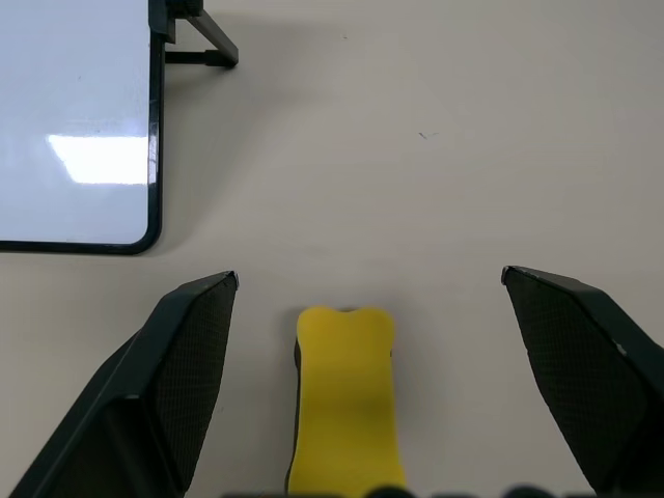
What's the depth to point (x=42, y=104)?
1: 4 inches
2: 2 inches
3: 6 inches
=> 3
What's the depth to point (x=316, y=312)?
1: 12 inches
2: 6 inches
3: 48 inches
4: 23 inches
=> 2
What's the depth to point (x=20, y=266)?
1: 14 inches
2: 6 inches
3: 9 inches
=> 2
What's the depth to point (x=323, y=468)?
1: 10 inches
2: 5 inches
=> 2
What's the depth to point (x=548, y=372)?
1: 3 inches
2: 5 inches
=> 1
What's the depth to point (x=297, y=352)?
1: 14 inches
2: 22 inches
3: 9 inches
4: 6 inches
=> 4
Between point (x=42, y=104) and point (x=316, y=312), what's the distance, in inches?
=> 5 inches
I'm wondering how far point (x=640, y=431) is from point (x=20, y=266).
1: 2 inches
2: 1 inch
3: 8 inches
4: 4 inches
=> 3
